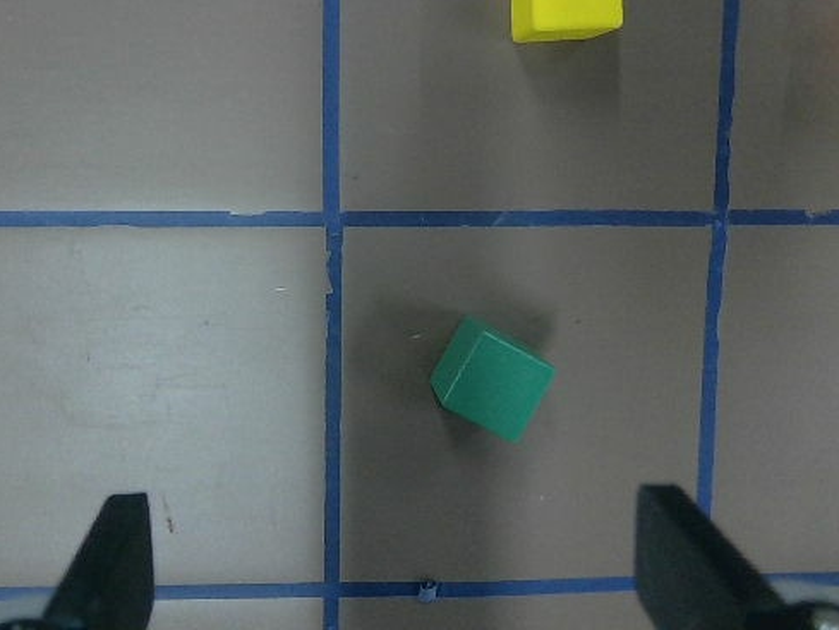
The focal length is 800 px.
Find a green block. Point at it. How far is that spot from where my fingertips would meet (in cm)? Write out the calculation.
Where the fingertips would meet: pixel (387, 506), depth ≈ 16.0 cm
Green block: pixel (489, 380), depth ≈ 45.0 cm
Ahead = object depth - fingertip depth = 45.0 - 16.0 = 29.0 cm
Right of the fingertips ≈ 8.0 cm
Down from the fingertips ≈ 3.2 cm
Total distance = sqrt(ahead^2 + right^2 + down^2) = sqrt(29.0^2 + 8.0^2 + 3.2^2) = 30.3 cm
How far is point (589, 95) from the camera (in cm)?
48.8
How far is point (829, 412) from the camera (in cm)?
51.1
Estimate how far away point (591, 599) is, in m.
0.518
